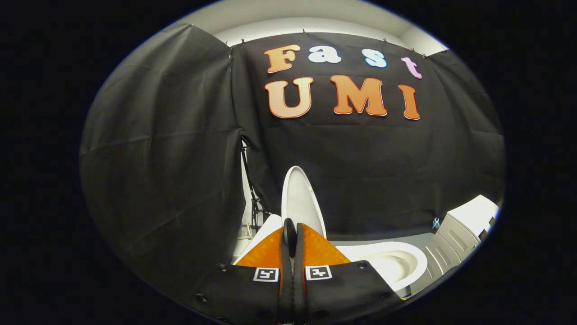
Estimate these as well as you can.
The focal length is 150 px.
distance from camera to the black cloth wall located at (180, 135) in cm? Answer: Approximately 58.4 cm
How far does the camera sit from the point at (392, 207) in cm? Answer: Approximately 104.8 cm
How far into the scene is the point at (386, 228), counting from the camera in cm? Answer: Approximately 114.9 cm
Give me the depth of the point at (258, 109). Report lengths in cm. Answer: Approximately 107.8 cm
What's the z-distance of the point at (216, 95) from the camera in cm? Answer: Approximately 80.7 cm
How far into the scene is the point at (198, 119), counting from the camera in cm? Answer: Approximately 69.3 cm
